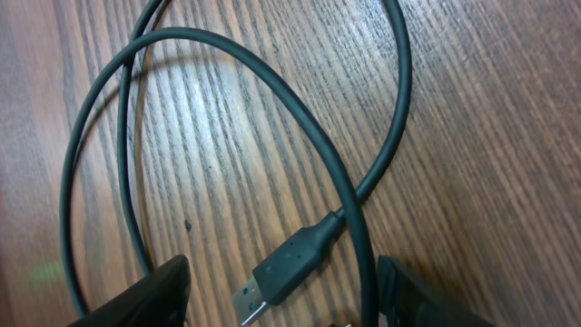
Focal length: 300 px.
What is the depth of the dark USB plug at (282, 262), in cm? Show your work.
Physical size ≈ 1.4 cm
Edges: (272, 252), (301, 281)
Apparent size = √((301 - 272)² + (281 - 252)²) = 41 px
Distance from the camera = focal length · physical size / apparent size = 300 · 1.4 / 41 = 10.2 cm
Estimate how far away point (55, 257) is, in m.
0.161
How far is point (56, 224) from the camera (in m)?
0.160
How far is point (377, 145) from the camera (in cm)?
9.9
